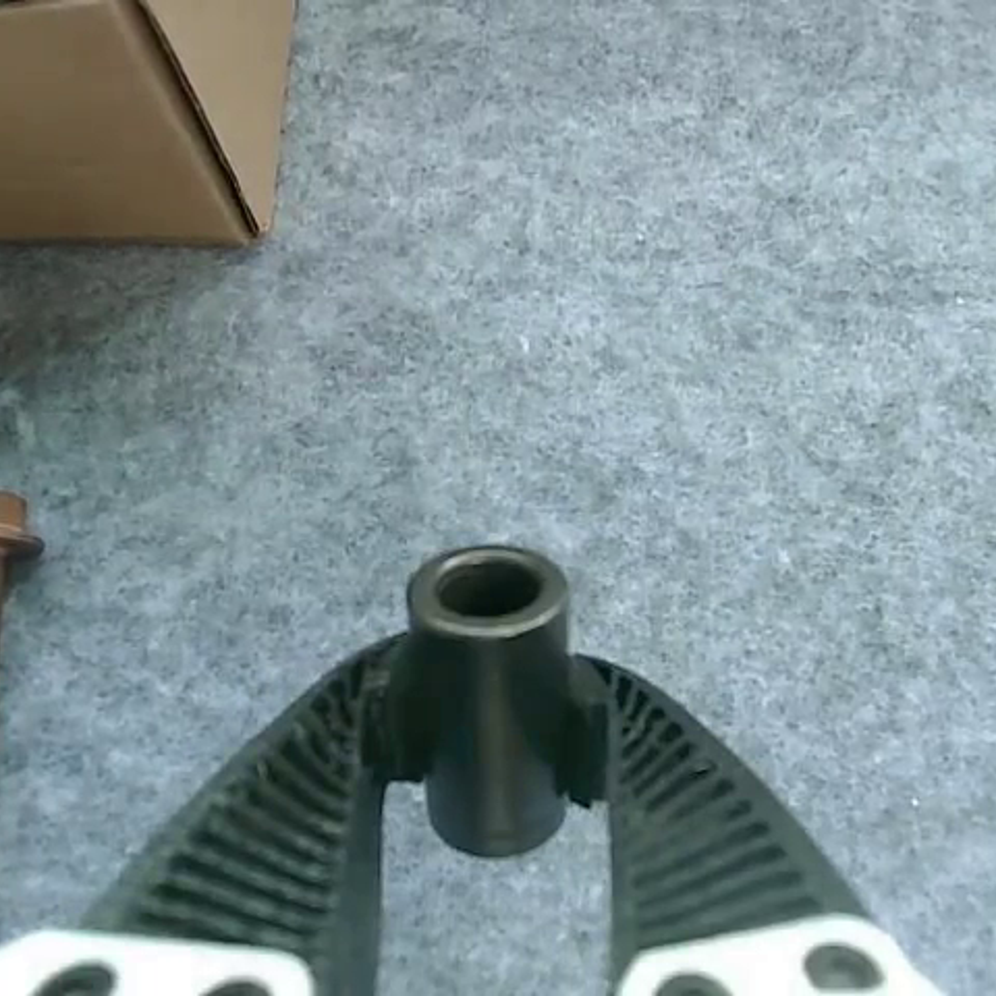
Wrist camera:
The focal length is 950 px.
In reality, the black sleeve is 2.2 cm wide.
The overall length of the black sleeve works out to 3.9 cm.
